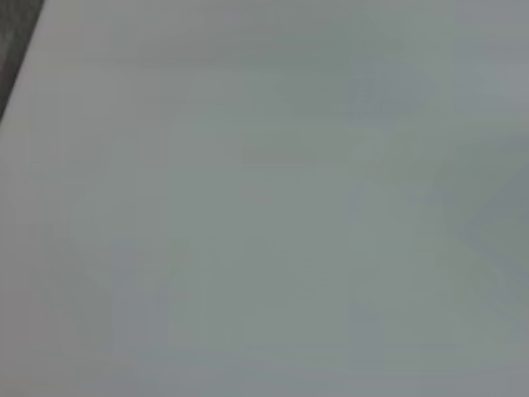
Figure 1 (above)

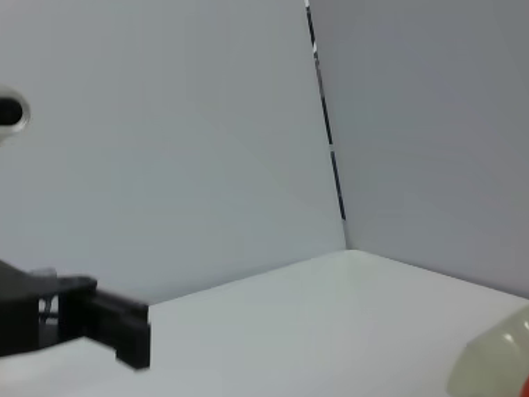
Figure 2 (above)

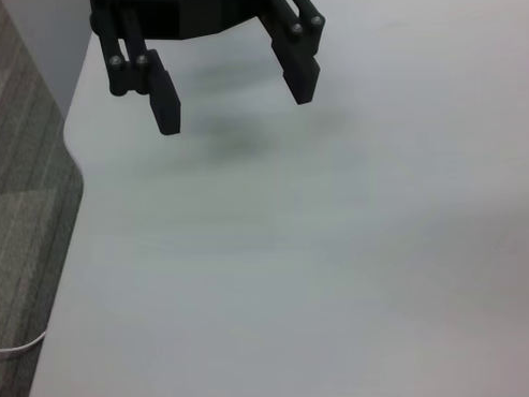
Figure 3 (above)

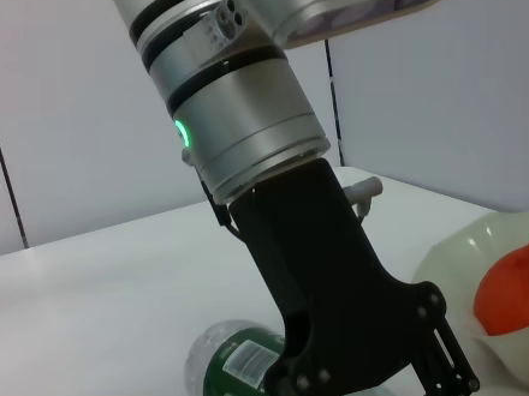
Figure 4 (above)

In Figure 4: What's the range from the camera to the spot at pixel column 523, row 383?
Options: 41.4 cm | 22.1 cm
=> 41.4 cm
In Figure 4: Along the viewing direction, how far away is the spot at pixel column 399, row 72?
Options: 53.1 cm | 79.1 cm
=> 79.1 cm
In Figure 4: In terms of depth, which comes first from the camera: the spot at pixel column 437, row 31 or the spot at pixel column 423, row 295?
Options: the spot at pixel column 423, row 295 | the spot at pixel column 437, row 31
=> the spot at pixel column 423, row 295
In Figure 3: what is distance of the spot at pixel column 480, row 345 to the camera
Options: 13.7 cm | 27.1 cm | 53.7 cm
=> 27.1 cm
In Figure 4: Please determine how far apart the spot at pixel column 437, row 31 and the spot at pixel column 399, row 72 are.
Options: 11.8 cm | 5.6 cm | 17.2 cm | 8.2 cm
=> 8.2 cm
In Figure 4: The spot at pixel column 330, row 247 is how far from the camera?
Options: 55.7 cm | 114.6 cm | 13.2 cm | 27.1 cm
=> 27.1 cm
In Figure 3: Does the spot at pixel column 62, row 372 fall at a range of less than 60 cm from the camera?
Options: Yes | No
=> Yes
